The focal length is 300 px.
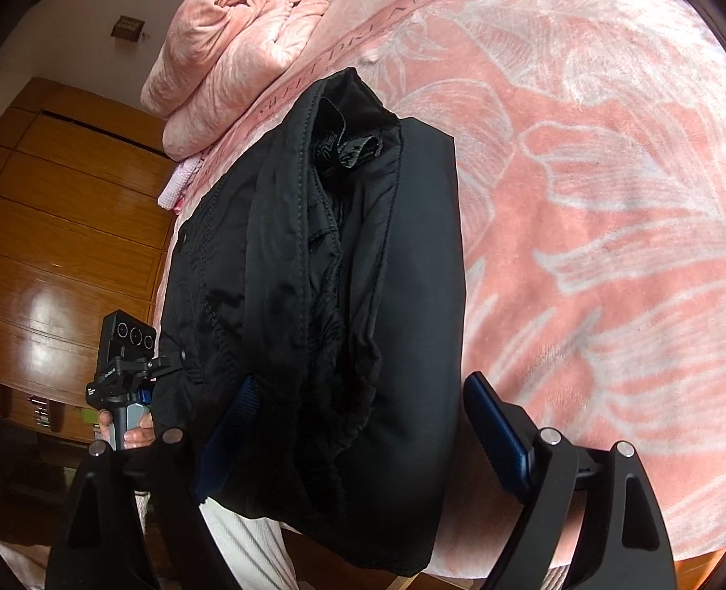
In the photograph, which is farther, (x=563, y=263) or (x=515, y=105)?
(x=515, y=105)

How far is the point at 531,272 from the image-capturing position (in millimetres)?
111

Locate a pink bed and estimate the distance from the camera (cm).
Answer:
[602, 200], 9.1 cm

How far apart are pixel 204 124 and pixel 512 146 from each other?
2.769ft

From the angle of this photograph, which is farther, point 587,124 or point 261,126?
point 261,126

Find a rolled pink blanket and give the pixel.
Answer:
(235, 56)

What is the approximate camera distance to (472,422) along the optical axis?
3.72 inches

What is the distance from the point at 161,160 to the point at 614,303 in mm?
2619

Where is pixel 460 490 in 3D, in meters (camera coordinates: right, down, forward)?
(0.040, 0.080, 0.097)

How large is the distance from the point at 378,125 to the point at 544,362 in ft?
0.436

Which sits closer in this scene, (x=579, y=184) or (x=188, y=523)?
(x=188, y=523)

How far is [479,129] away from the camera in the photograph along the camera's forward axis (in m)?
0.142

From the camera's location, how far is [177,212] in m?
0.948

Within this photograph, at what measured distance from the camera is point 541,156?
114mm

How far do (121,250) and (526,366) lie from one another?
2.244m

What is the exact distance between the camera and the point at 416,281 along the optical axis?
0.113 m

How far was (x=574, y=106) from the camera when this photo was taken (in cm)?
10.1

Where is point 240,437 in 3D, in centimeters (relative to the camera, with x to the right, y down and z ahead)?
(-4.0, 4.7, 8.3)

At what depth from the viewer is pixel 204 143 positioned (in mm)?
734
